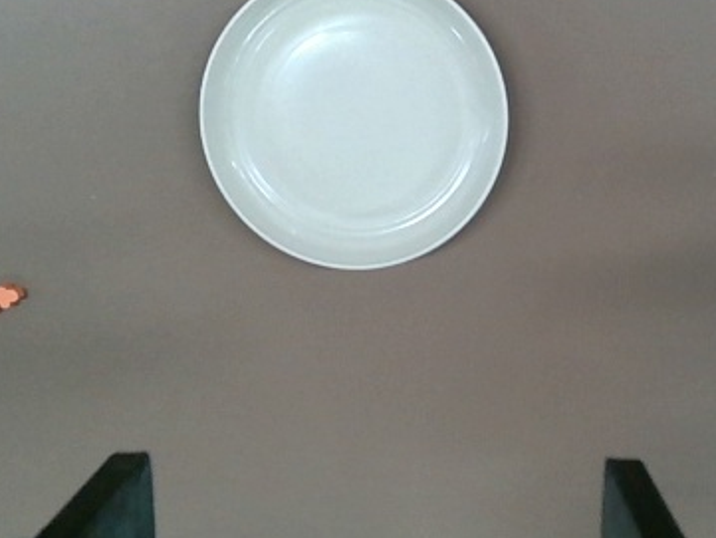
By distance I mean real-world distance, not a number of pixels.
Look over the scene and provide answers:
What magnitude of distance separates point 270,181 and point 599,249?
0.758 ft

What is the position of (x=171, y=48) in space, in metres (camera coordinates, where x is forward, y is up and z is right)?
(0.512, 0.147, -0.123)

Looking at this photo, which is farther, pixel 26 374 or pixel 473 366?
pixel 26 374

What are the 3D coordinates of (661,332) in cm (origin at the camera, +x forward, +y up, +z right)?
(53.5, -4.5, 21.7)

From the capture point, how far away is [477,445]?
0.58 metres

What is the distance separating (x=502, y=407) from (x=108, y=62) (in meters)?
0.37

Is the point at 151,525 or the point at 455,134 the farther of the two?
the point at 455,134

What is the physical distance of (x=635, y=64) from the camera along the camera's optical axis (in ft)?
1.57

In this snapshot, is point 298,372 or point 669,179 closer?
point 669,179

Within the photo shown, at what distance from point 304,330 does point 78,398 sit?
0.18m

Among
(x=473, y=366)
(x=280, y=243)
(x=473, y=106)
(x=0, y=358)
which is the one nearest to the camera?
(x=473, y=106)

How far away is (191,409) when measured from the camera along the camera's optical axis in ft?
1.96

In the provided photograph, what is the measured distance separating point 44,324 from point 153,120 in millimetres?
176

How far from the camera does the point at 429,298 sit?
0.55 meters

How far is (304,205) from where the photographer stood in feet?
1.74

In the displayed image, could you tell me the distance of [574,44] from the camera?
480 mm

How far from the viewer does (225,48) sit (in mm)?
486

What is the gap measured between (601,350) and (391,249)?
0.557 feet

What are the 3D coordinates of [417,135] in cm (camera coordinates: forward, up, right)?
(50.8, 8.9, 4.0)

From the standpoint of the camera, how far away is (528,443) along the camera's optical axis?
575 mm

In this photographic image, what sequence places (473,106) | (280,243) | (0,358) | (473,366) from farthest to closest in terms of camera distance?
(0,358)
(473,366)
(280,243)
(473,106)

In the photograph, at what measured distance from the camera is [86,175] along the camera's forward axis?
0.55 metres

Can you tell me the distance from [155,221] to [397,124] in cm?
18.4
